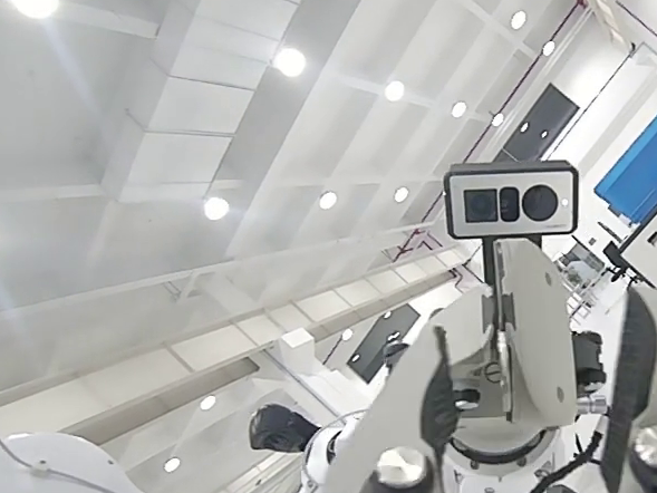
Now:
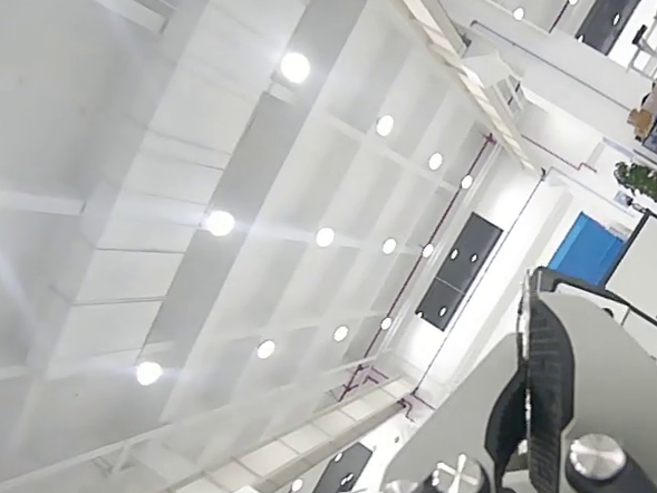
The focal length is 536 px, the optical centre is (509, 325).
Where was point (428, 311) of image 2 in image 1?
hidden
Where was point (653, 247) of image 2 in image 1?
out of view
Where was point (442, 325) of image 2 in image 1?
hidden
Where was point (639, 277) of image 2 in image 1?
out of view
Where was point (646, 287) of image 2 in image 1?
out of view
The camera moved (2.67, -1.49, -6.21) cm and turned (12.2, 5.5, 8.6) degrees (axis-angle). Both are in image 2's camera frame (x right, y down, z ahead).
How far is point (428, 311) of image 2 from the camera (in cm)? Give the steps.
Match in image 1: hidden, so can't triangulate
Depth ≈ 630.9 cm
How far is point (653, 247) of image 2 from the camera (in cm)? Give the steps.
Match in image 1: out of view, so can't triangulate
Depth ≈ 217.1 cm
